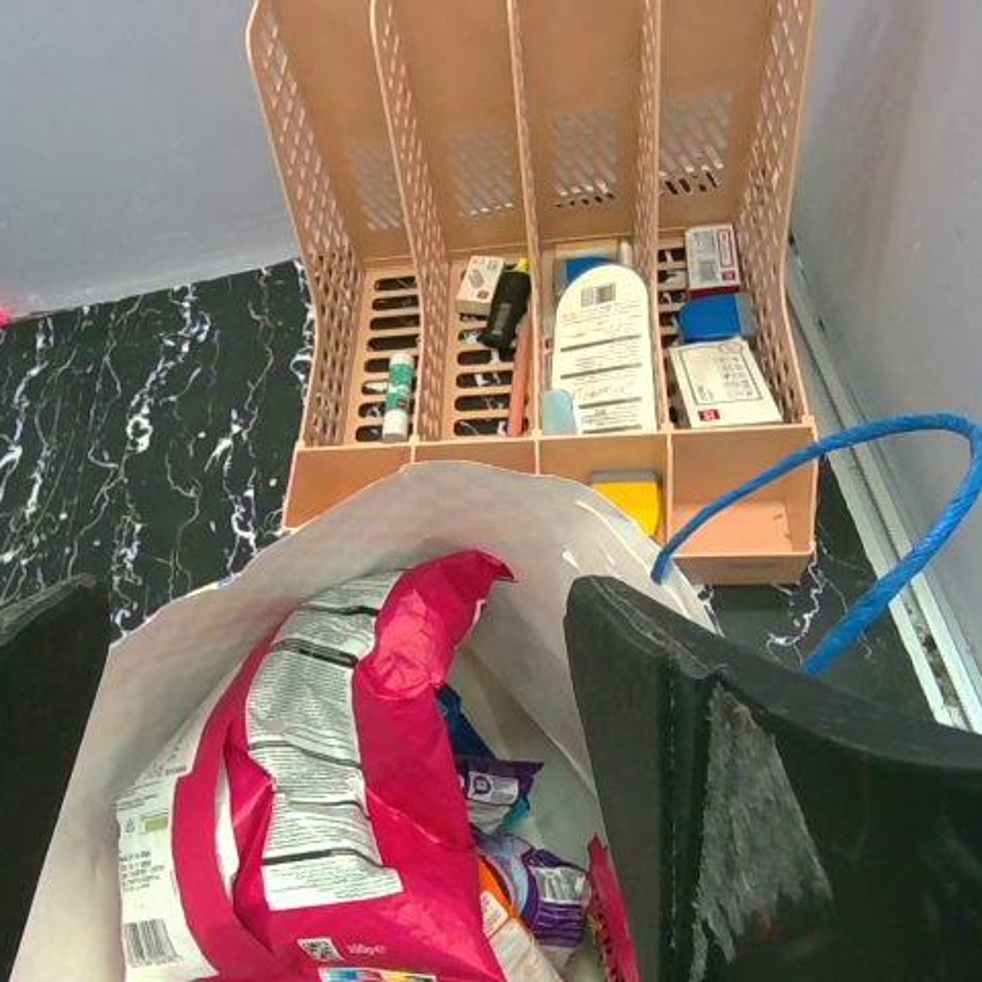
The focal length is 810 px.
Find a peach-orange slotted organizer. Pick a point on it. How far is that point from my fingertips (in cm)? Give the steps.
Where the fingertips would meet: pixel (338, 589), depth ≈ 14.9 cm
Peach-orange slotted organizer: pixel (451, 131), depth ≈ 60.6 cm
Ahead = object depth - fingertip depth = 60.6 - 14.9 = 45.7 cm
Right of the fingertips ≈ 6.0 cm
Down from the fingertips ≈ -29.4 cm
Distance = √(ahead² + right² + down²) = √(45.7² + 6.0² + (-29.4)²) = 54.7 cm
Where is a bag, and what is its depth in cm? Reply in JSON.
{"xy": [555, 532], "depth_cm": 33.1}
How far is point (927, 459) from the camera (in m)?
0.501
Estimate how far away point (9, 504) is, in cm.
70.1
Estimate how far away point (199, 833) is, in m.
0.331
